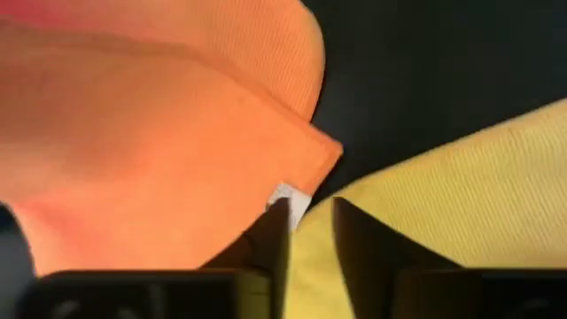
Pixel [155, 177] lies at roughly 6.8 in from the camera.
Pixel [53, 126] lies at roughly 6.8 in from the camera.
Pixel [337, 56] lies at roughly 6.6 in from the camera.
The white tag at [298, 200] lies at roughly 6.4 in from the camera.
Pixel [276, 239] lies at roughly 2.8 in from the camera.
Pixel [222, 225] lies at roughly 6.5 in from the camera.
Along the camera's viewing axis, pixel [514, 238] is 5.5 in out.
